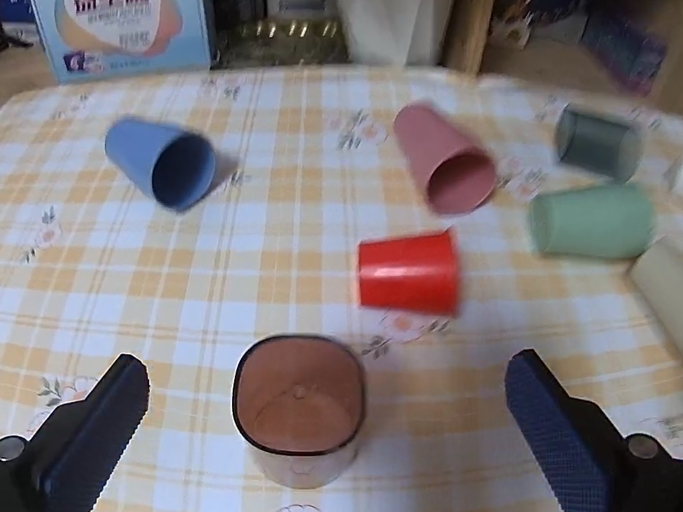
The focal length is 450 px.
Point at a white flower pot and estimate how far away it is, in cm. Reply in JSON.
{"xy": [393, 17], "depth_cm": 47.6}
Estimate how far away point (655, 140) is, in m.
0.49
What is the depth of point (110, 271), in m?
0.33
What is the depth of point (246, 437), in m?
0.17
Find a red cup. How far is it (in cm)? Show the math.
Pixel: (413, 274)
Edge pixels: (358, 272), (458, 272)
Apparent size = 458 - 358 = 100 px
Actual size ≈ 6.5 cm
Depth = focal length × actual size / apparent size = 450 × 6.5 / 100 = 29.2 cm
